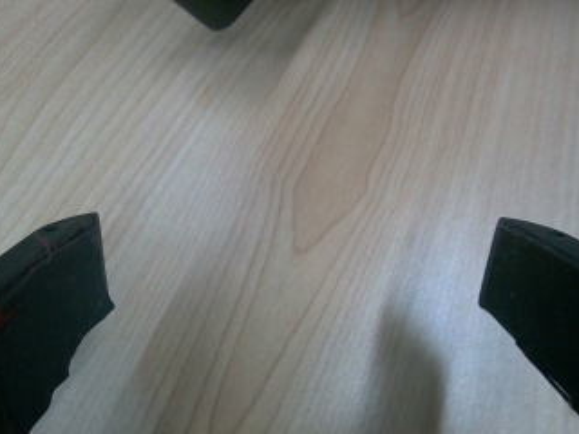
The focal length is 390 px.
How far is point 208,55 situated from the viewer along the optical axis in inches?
6.55

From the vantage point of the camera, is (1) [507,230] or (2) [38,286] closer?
(2) [38,286]

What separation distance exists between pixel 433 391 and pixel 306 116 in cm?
10.2

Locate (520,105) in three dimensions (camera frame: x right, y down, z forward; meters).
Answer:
(0.090, -0.044, 0.161)

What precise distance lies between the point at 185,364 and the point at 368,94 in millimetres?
120

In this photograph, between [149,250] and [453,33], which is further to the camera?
[453,33]

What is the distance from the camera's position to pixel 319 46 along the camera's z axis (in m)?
0.172

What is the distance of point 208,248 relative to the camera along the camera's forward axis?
0.124 metres

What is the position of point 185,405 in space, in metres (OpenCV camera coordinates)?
(-0.028, 0.050, 0.102)

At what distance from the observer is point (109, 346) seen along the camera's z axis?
0.352 ft

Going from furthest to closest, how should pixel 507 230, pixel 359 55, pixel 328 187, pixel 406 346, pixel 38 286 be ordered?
pixel 359 55
pixel 328 187
pixel 406 346
pixel 507 230
pixel 38 286

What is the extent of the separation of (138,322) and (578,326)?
0.336ft

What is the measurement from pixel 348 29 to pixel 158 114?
9.4 cm

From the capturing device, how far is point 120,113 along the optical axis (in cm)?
14.9

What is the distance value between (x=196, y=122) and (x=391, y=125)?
0.244 feet

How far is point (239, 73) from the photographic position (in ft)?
0.531

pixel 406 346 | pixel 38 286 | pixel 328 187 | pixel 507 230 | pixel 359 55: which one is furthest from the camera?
pixel 359 55

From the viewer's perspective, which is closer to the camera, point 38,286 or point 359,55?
point 38,286

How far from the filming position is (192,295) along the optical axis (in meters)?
0.116

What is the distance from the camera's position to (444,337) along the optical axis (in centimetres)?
11.6

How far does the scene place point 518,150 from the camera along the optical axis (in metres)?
0.150

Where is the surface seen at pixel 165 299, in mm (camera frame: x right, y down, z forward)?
(-37, 25, 115)

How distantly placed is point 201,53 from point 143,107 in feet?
0.122
